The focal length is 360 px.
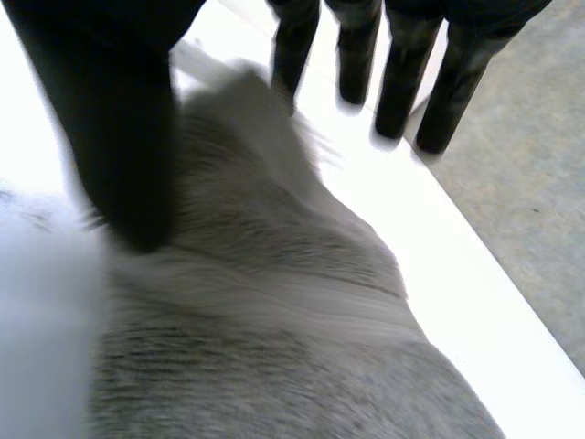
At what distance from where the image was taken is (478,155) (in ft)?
2.33

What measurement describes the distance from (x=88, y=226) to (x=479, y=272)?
0.51 metres

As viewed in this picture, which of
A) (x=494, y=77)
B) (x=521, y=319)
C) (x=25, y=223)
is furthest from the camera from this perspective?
(x=494, y=77)

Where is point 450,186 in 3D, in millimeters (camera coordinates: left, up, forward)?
(-331, 62, 739)

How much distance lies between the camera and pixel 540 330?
1.698ft

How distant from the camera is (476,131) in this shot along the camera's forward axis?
0.73 meters

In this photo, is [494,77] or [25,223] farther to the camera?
[494,77]

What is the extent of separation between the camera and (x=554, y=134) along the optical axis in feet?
2.02

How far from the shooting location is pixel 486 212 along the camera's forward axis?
66.8cm

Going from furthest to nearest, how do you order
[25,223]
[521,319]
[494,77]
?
[494,77], [521,319], [25,223]

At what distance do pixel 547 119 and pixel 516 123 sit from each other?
0.158ft

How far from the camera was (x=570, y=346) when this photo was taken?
20.73 inches

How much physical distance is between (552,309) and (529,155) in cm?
26.9

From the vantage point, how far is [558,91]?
24.79 inches

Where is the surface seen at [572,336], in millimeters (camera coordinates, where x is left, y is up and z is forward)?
(-419, -177, 528)

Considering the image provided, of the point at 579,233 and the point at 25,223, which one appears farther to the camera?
the point at 579,233

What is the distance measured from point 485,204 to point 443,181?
0.342ft

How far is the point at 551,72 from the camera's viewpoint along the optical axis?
647 mm

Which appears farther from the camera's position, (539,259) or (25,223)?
(539,259)

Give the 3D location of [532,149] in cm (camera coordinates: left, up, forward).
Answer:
(-43.4, 11.9, 63.6)

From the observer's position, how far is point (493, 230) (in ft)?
2.14

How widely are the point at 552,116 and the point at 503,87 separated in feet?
0.40

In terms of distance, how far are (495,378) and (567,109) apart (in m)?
0.52
